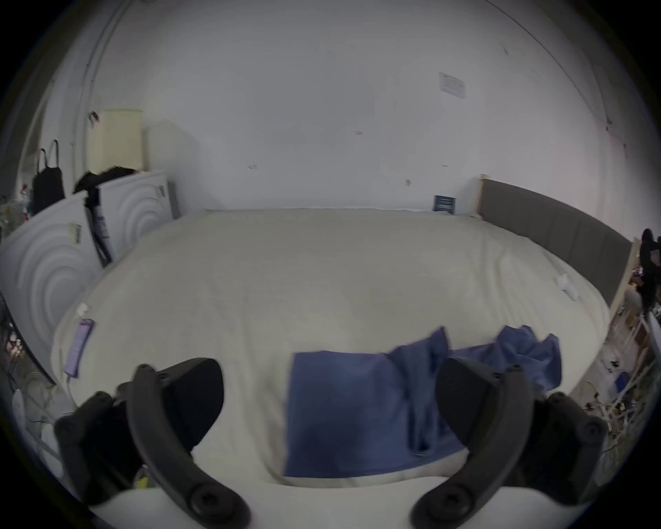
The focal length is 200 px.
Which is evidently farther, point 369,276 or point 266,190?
point 266,190

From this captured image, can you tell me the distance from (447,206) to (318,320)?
134.6 cm

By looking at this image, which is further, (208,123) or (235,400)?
(208,123)

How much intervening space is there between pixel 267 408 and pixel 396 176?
1.293 metres

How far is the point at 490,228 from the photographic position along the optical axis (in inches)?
34.55

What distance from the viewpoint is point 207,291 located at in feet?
1.238

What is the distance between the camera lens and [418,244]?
0.621 m

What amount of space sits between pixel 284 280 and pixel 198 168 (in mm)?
1188

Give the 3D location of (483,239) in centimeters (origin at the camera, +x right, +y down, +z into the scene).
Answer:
(68.1, -11.4, 70.0)

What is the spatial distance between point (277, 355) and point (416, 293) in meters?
0.301

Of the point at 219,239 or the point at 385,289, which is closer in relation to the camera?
the point at 385,289

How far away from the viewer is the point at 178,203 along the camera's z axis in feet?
3.611

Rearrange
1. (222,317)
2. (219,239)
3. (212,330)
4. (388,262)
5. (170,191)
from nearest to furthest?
1. (212,330)
2. (222,317)
3. (388,262)
4. (219,239)
5. (170,191)

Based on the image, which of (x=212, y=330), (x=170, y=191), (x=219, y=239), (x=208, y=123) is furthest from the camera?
(x=170, y=191)

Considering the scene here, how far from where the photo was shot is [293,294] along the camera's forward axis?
386mm

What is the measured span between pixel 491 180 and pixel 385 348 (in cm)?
141.5

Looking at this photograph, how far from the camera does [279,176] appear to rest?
1.090 meters

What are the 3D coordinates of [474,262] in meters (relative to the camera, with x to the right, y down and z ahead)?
(0.461, -0.010, 0.519)

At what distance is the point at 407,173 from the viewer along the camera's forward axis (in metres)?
1.115

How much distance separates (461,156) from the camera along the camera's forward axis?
1.047 meters

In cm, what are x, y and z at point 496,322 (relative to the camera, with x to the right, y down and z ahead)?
(34.9, 12.0, 30.3)

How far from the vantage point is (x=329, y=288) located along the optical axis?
405mm

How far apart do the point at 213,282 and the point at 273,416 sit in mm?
335
